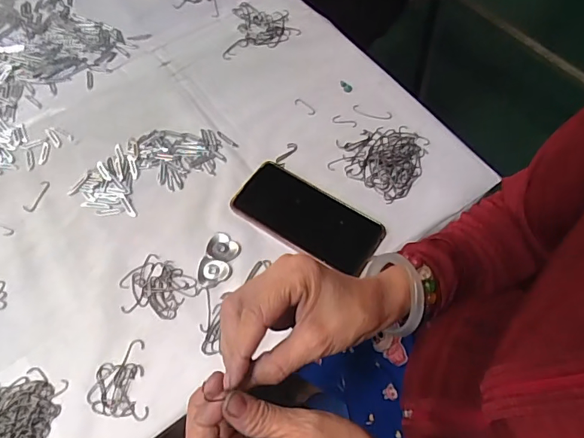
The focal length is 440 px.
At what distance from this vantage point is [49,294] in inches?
18.87

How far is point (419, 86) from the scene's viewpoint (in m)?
1.498

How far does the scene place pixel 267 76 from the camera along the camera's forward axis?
61.7cm

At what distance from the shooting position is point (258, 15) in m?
0.670

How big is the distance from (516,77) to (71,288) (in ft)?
5.258

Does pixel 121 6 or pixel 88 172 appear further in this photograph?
pixel 121 6

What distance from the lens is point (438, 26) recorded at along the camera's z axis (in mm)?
1318

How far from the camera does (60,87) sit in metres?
0.609

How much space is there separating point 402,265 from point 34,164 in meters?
0.470

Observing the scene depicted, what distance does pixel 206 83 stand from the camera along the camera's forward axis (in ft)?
2.000

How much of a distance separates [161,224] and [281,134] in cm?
18.7

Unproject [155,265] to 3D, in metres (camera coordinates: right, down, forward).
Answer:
(-0.149, 0.051, 0.491)

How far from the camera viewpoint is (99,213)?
52.2 cm

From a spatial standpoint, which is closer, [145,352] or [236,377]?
[236,377]

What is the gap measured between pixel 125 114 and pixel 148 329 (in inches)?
11.33

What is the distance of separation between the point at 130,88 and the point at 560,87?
160.0 centimetres

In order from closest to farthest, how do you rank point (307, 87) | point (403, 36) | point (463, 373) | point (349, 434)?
point (349, 434) < point (463, 373) < point (307, 87) < point (403, 36)

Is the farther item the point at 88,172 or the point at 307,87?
the point at 307,87

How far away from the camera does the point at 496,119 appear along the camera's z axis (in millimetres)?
1675

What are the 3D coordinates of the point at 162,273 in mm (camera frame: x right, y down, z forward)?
(-139, 58, 485)

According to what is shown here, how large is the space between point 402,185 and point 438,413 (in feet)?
0.838

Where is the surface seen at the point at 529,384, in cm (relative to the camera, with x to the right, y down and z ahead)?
(14.7, 10.2, 26.9)

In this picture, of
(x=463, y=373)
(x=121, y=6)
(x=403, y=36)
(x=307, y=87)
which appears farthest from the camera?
(x=403, y=36)
